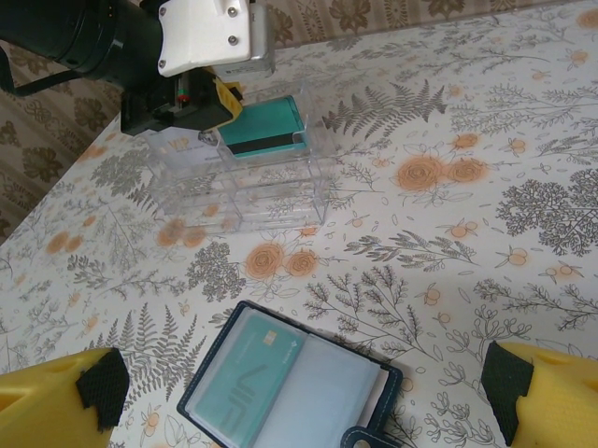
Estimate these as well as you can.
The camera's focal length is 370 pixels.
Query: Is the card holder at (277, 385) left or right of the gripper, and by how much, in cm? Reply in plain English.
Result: Roughly 1.8 cm to the left for the card holder at (277, 385).
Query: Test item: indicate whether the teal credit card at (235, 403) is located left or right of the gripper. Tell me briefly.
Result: Left, as far as I can tell.
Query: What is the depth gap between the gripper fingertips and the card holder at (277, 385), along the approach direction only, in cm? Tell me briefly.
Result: Still 12.4 cm.
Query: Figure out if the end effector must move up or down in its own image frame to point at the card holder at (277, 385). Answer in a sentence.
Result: It has to go down to point at the card holder at (277, 385).
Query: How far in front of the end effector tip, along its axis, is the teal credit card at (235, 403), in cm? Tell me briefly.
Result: About 12.0 cm.
